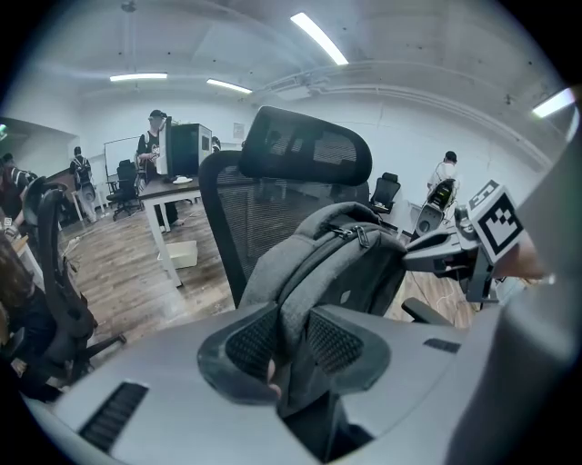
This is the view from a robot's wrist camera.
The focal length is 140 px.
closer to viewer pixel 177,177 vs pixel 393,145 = pixel 177,177
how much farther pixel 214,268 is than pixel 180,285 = 24cm
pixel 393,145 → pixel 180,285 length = 408cm
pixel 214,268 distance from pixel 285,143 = 127cm
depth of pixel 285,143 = 27cm
